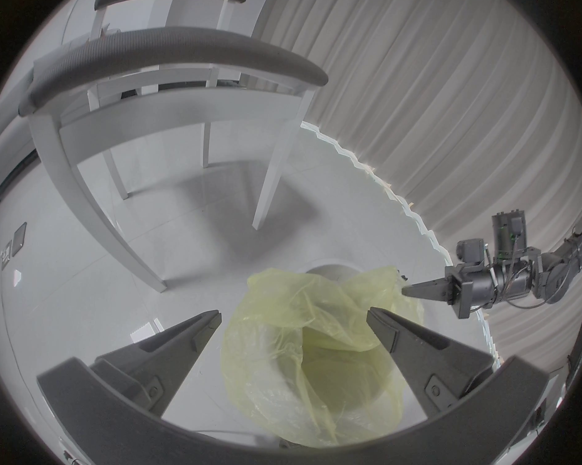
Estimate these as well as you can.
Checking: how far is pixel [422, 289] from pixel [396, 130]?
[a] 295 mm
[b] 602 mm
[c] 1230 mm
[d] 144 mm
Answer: [c]
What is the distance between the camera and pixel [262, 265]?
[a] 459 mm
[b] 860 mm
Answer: [a]
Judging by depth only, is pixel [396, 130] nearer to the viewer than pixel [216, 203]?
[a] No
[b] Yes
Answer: [a]
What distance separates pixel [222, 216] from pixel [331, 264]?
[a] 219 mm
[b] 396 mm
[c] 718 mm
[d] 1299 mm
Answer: [b]
